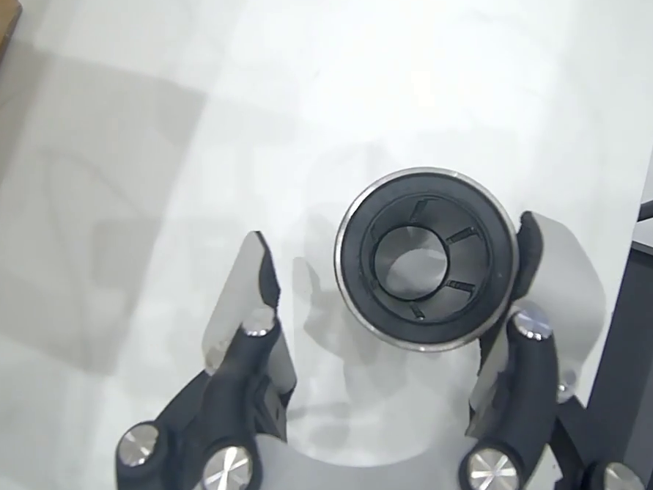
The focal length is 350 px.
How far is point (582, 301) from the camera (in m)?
0.077
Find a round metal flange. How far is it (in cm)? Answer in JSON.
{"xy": [425, 259], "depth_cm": 15.7}
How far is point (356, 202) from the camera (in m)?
0.100
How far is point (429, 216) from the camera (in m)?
0.120
